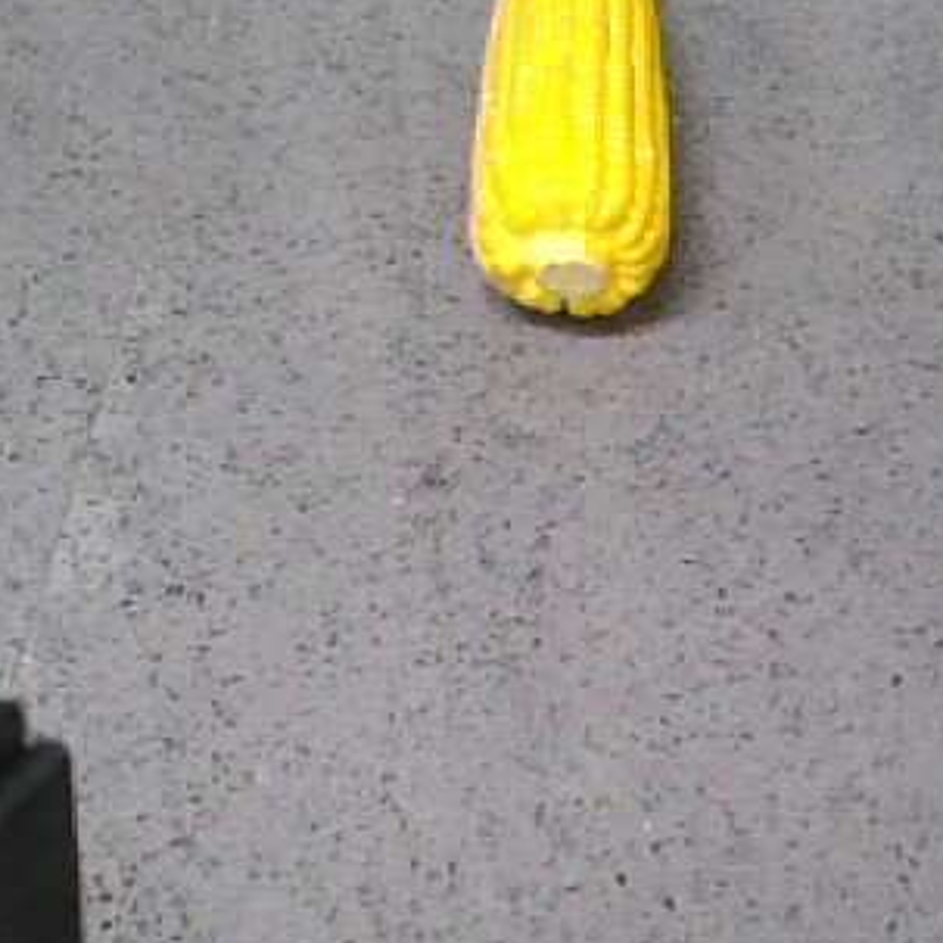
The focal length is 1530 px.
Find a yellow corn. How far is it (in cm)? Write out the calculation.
Position in the image: (574, 163)
Edge pixels: (483, 89), (666, 98)
Apparent size = sqrt((666 - 483)^2 + (98 - 89)^2) = 183 px
True size ≈ 4.8 cm
Depth = focal length * true size / apparent size = 1530 * 4.8 / 183 = 40.1 cm
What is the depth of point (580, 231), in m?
0.37
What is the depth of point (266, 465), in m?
0.37
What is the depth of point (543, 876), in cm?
29.9
